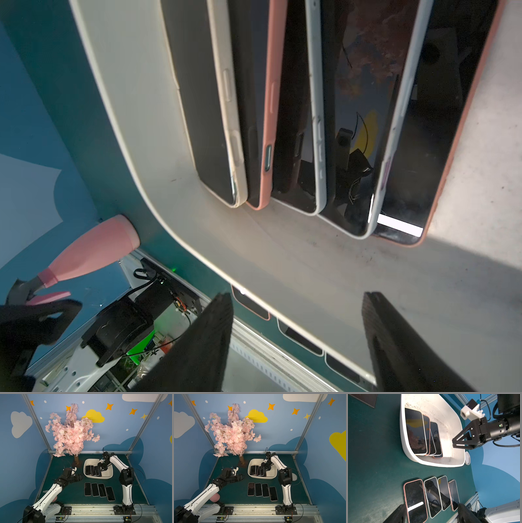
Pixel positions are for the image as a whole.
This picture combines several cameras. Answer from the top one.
[request] How far across, left or right, is the salmon-pink case at 431,135 from the jaws? Roughly is fine.
[reply] Right by 79 mm.
[request] What is the projected distance from the fingertips to the salmon-pink case at 431,135 along the approach direction? Roughly is fine.
[reply] 63 mm.
